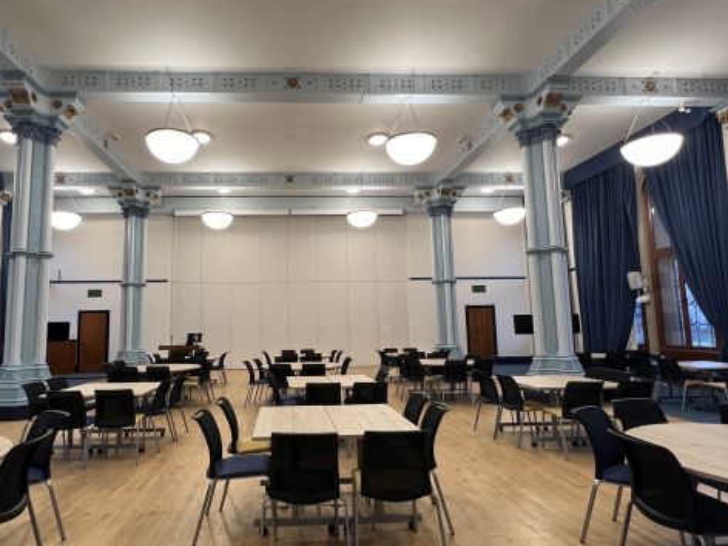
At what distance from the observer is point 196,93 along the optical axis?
671 centimetres

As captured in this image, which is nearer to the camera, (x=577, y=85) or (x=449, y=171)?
(x=577, y=85)

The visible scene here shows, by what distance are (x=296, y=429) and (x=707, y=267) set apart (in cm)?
849

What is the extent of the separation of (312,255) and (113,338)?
20.7ft

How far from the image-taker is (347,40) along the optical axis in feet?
20.7

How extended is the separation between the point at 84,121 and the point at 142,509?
6.91 m

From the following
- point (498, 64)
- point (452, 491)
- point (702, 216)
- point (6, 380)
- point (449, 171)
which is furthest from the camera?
point (449, 171)

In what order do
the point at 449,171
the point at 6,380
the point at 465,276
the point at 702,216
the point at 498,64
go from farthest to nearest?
the point at 465,276
the point at 449,171
the point at 702,216
the point at 498,64
the point at 6,380

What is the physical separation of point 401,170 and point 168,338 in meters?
8.10

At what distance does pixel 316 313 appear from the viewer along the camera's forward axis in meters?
14.2

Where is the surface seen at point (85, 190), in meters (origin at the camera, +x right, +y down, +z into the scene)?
(-7.04, -2.08, 11.25)

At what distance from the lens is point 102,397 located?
4.51 meters

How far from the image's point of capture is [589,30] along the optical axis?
6.19 metres

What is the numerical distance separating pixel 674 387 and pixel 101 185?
508 inches

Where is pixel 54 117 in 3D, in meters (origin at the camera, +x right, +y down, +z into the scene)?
(-4.56, -2.28, 6.52)

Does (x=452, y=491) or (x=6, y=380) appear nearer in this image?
(x=452, y=491)

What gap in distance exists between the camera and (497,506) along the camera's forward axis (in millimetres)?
3779

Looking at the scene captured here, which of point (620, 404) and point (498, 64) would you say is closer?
point (620, 404)

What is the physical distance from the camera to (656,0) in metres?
5.93

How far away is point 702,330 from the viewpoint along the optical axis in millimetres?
9667

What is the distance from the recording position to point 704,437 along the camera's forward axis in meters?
2.99

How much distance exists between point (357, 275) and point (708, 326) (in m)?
8.24

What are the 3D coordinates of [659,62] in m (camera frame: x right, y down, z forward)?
(4.18, -3.03, 7.49)
